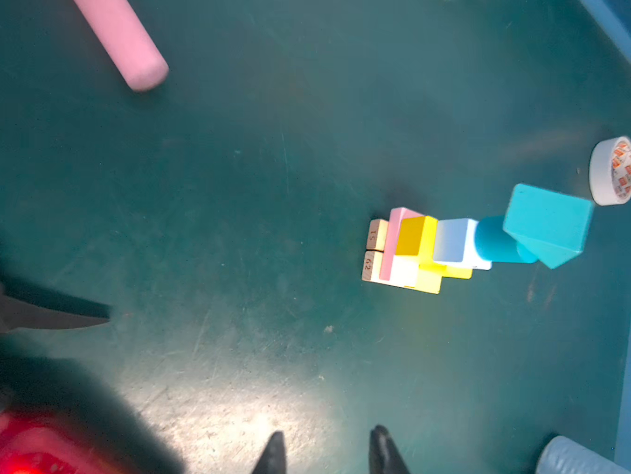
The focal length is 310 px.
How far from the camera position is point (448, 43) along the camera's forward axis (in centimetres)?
33.5

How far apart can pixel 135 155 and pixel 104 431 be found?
0.533 feet

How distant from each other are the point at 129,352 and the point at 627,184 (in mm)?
685

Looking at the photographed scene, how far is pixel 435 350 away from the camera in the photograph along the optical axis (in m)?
0.32

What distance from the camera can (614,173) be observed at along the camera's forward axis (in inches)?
19.00

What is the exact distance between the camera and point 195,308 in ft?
0.72

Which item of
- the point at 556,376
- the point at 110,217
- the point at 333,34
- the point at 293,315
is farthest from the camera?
the point at 556,376

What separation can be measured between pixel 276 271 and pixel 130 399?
0.404 feet

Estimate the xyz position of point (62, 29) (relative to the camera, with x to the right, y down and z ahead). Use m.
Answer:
(-0.143, -0.109, 0.195)

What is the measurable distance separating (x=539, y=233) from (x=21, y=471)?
287mm

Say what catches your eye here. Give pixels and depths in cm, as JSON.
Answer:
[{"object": "white tape roll", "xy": [603, 172], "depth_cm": 45.3}]

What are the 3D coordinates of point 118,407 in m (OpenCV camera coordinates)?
(-0.126, 0.102, 0.197)

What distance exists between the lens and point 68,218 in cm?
19.1

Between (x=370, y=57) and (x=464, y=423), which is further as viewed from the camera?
(x=464, y=423)

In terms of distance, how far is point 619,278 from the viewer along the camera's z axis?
1.705 feet

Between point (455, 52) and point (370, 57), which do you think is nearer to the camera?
point (370, 57)

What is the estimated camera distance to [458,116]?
0.34 metres

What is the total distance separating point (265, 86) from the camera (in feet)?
0.81
